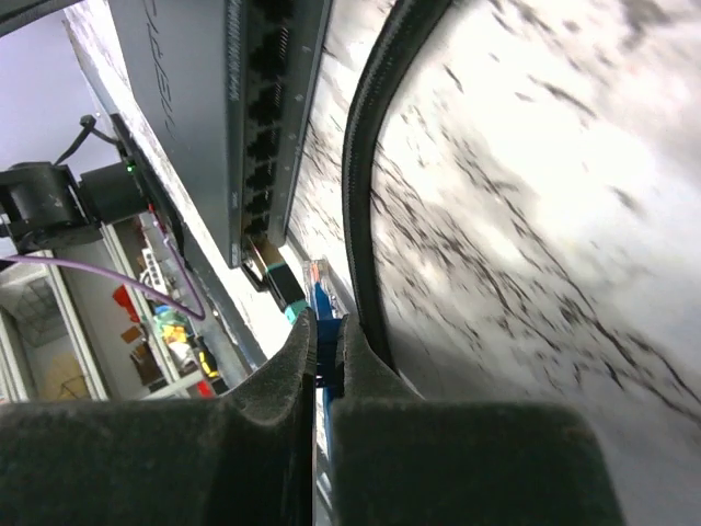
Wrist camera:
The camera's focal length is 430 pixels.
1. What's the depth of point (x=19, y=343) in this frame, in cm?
about 221.9 centimeters
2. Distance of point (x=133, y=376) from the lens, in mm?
about 2235 millimeters
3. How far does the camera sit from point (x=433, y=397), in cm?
about 12.8 centimeters
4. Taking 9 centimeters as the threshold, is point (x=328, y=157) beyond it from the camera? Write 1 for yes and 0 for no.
1
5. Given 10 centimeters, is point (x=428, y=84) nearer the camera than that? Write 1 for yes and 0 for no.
1
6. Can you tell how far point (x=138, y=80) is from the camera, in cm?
about 16.8 centimeters
